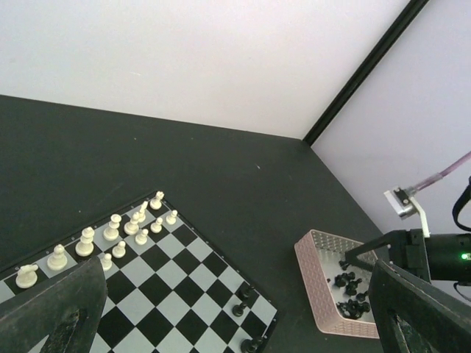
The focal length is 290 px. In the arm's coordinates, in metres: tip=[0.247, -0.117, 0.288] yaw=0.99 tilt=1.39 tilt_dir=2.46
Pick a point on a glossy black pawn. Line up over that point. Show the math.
Glossy black pawn: at (238, 309)
Where the gripper would land: below the picture
Offset right in the picture ≈ 0.133 m
Offset up in the picture ≈ 0.145 m
Picture right, in the arm's axes = (cos(yaw), sin(yaw)) = (cos(0.99), sin(0.99)) = (0.549, 0.836)
Picture up, in the arm's axes = (-sin(yaw), cos(yaw)) = (-0.836, 0.549)
Move = offset right · picture right + offset up · picture up = 0.133 · (0.549, 0.836) + 0.145 · (-0.836, 0.549) = (-0.048, 0.191) m
Target = tip + move = (0.247, -0.117) + (-0.048, 0.191) = (0.199, 0.074) m
Distance to move = √((-0.048)² + 0.191²) = 0.197 m
Lined up to begin with (within 0.02 m)? 0.197 ≥ 0.02, so no
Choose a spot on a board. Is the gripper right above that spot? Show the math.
Board: at (174, 286)
Where the gripper would land: below the picture
Offset right in the picture ≈ 0.043 m
Offset up in the picture ≈ 0.155 m
Picture right, in the arm's axes = (cos(yaw), sin(yaw)) = (cos(0.99), sin(0.99)) = (0.549, 0.836)
Picture up, in the arm's axes = (-sin(yaw), cos(yaw)) = (-0.836, 0.549)
Move = offset right · picture right + offset up · picture up = 0.043 · (0.549, 0.836) + 0.155 · (-0.836, 0.549) = (-0.106, 0.121) m
Target = tip + move = (0.247, -0.117) + (-0.106, 0.121) = (0.141, 0.004) m
Distance to move = √((-0.106)² + 0.121²) = 0.161 m
Lined up (within 0.02 m)? 0.161 ≥ 0.02, so no
